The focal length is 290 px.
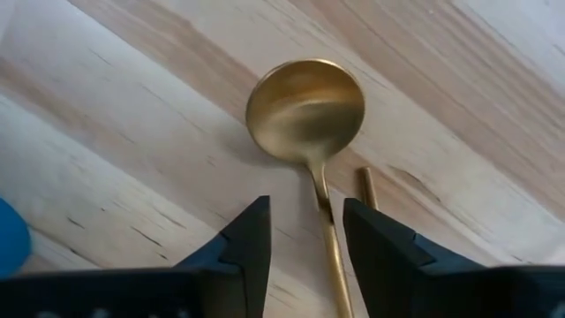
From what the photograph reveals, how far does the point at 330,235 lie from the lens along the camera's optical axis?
11.6 centimetres

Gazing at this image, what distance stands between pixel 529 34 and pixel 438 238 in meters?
0.083

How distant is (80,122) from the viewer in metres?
0.107

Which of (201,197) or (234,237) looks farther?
(201,197)

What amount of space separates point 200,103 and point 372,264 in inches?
3.12

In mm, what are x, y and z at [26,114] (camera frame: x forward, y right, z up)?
(107, -99, 17)

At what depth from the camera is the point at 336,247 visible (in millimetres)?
118

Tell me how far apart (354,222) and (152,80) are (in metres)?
0.086

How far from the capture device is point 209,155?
111mm

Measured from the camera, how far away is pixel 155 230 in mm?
119

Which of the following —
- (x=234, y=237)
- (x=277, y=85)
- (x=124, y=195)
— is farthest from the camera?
(x=124, y=195)

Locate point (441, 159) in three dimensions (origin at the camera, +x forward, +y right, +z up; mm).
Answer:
(111, 60, 0)

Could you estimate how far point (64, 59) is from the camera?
0.101 m

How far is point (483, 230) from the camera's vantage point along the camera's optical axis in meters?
0.119

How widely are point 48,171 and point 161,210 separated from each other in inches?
1.84

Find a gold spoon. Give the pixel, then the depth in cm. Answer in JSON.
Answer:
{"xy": [305, 110], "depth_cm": 9.4}

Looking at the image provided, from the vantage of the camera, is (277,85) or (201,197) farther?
(201,197)

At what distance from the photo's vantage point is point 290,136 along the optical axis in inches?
3.84
